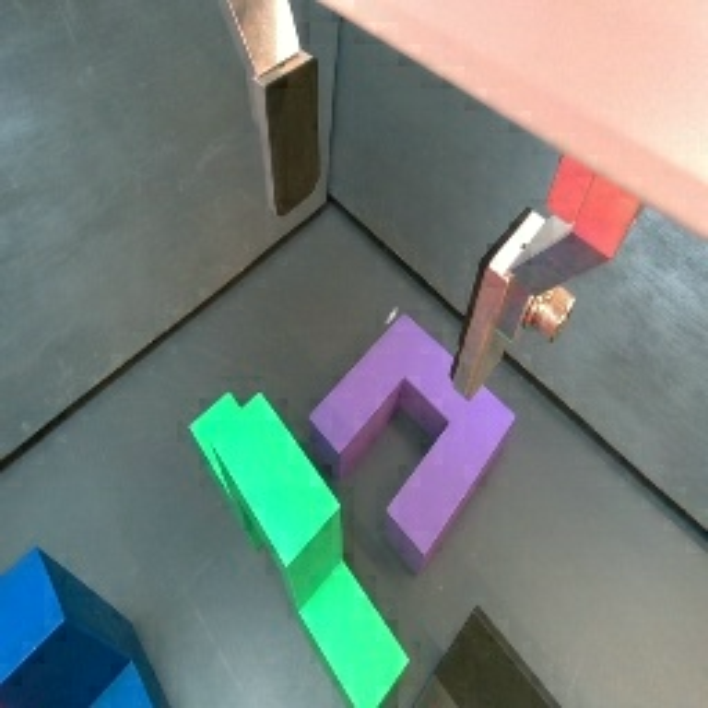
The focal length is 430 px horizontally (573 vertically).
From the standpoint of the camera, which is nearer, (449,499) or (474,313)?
(474,313)

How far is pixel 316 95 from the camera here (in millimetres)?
145

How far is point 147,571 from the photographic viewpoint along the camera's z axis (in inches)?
10.73

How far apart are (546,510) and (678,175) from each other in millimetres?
280

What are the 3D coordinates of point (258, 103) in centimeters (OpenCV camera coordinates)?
(-2.8, -6.0, 13.7)

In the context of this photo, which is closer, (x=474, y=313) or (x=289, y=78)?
(x=474, y=313)

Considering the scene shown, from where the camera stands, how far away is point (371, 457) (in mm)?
310

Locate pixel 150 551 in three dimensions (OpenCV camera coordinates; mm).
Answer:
(-126, 94, 278)

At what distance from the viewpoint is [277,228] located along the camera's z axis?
402 mm

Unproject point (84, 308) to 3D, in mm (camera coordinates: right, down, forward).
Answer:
(-195, -27, 321)

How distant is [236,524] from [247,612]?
44 mm

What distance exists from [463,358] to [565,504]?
22.1cm

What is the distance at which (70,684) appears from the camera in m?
0.189

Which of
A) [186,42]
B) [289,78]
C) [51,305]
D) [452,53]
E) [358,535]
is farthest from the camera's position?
[186,42]

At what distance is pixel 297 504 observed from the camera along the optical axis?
0.189 m

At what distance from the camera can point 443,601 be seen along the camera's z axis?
0.265 meters

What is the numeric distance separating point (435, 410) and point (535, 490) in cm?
8.2

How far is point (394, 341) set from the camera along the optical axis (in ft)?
1.047

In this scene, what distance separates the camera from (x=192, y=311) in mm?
365

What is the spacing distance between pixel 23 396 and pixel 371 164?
0.315m

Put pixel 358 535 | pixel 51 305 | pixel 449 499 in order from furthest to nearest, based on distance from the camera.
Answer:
pixel 51 305 > pixel 358 535 > pixel 449 499

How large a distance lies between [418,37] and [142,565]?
28.7 cm

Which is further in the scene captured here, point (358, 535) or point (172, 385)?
point (172, 385)
